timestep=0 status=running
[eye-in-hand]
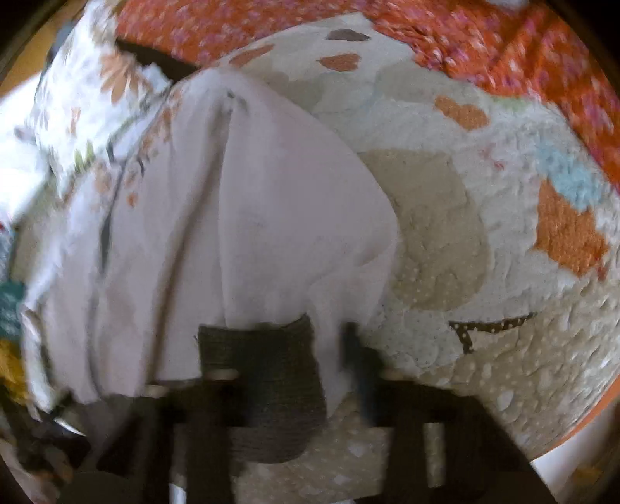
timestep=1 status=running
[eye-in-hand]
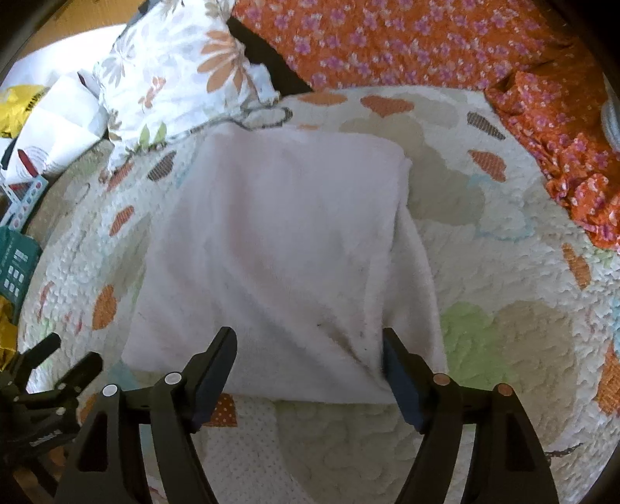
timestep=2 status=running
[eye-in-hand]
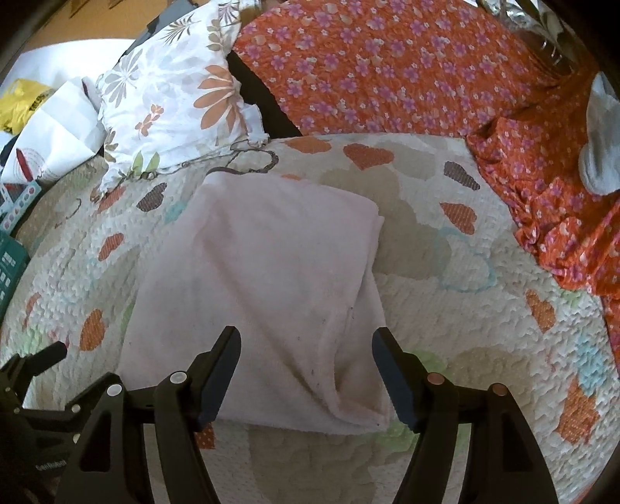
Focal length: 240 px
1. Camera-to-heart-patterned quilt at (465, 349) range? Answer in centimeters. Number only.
17.1
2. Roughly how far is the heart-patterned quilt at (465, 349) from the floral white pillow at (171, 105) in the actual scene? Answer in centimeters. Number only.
59.4
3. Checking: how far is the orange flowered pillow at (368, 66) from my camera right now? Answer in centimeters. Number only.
33.6
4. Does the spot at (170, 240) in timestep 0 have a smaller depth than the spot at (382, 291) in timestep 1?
No
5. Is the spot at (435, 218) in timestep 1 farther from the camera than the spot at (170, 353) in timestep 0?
Yes
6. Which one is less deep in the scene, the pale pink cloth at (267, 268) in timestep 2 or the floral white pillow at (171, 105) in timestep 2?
pale pink cloth
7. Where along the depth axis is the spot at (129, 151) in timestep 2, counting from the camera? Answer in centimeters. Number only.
38.3
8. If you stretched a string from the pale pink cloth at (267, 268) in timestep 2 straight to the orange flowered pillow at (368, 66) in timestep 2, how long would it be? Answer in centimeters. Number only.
45.0
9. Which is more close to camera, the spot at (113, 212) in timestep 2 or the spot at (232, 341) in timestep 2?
spot at (232, 341) in timestep 2
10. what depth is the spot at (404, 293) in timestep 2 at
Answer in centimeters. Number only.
21.5
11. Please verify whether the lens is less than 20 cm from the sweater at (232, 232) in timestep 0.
Yes
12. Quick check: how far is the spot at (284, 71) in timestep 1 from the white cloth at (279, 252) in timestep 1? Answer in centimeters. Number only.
45.0
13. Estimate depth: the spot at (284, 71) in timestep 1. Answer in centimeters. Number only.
36.7
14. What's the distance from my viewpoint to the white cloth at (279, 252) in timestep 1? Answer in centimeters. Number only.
15.2
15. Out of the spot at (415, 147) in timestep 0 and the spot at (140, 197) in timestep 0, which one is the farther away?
spot at (140, 197) in timestep 0
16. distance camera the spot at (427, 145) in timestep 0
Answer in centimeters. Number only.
16.1
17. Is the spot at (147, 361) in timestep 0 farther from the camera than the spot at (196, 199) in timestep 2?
No
